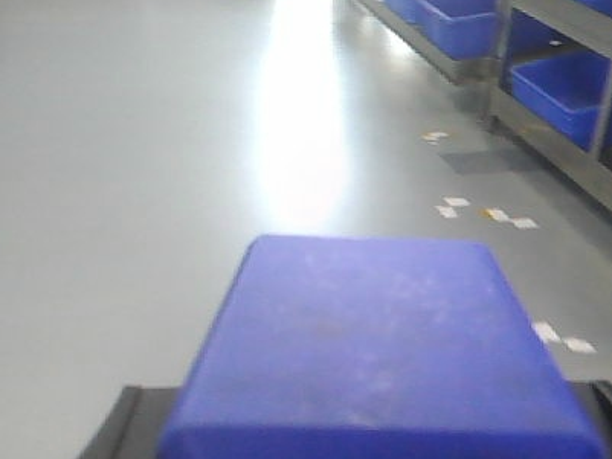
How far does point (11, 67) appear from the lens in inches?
119.36

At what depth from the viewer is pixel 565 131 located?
7.414 feet

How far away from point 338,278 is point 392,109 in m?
2.856

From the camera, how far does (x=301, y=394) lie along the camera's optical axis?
0.267ft

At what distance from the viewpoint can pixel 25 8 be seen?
3.740 meters

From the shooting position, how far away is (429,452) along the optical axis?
74mm

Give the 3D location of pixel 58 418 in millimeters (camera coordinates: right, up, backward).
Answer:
(-456, -352, -1446)

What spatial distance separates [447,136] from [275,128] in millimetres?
623

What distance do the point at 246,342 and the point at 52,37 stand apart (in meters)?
3.569

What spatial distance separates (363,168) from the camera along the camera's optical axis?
2.442 meters

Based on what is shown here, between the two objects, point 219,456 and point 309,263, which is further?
point 309,263

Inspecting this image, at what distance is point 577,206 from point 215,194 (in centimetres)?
110.7

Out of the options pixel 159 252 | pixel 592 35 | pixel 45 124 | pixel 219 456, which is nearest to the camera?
pixel 219 456

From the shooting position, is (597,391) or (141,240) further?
(141,240)

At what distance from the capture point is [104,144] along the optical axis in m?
2.488

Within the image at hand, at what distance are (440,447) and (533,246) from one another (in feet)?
6.815

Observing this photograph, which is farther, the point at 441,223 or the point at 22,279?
the point at 441,223

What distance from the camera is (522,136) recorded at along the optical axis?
2.499m

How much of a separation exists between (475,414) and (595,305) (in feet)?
6.203

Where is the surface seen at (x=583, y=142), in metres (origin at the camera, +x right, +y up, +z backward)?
(0.843, 0.265, -2.227)

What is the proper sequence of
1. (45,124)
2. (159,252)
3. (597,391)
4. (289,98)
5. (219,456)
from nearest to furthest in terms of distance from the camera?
(219,456) → (597,391) → (159,252) → (45,124) → (289,98)

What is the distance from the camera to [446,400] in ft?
0.262

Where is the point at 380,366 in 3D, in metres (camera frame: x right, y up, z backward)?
(0.009, -0.016, -0.086)
